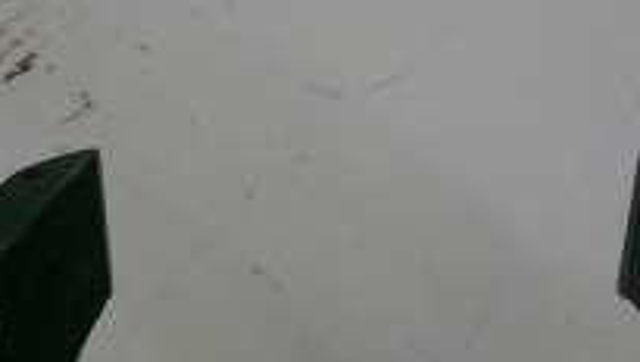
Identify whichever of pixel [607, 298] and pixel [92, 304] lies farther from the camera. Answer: pixel [607, 298]
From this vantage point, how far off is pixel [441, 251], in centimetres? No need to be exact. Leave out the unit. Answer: 22
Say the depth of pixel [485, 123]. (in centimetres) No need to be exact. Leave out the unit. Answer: 24
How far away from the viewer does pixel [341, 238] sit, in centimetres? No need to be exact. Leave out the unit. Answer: 22
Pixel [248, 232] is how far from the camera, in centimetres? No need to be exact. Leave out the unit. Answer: 22
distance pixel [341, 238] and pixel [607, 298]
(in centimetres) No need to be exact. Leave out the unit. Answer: 8
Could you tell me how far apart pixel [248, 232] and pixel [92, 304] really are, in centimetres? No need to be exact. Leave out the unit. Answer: 13
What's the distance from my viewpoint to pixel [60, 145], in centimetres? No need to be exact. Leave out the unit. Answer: 24
